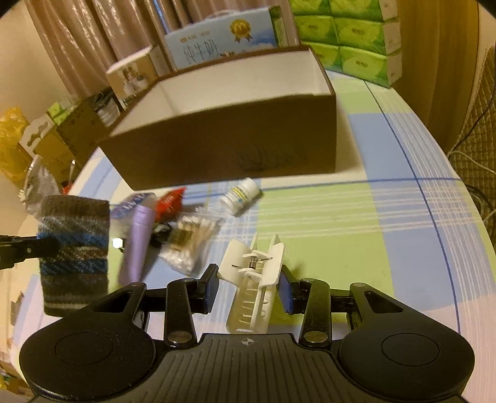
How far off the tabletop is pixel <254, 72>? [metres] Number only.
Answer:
0.071
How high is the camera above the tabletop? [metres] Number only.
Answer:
0.229
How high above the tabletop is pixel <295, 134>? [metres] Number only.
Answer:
0.069
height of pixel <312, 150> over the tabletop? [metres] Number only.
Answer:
0.043
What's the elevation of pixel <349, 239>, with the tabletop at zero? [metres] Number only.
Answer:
0.000
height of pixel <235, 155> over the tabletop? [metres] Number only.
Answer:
0.045
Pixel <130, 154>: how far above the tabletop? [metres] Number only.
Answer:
0.082
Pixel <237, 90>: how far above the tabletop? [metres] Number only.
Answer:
0.038
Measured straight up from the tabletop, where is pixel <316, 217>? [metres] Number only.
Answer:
0.000
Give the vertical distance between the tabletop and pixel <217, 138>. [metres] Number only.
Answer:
0.077
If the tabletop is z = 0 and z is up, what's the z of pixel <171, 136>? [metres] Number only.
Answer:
0.093
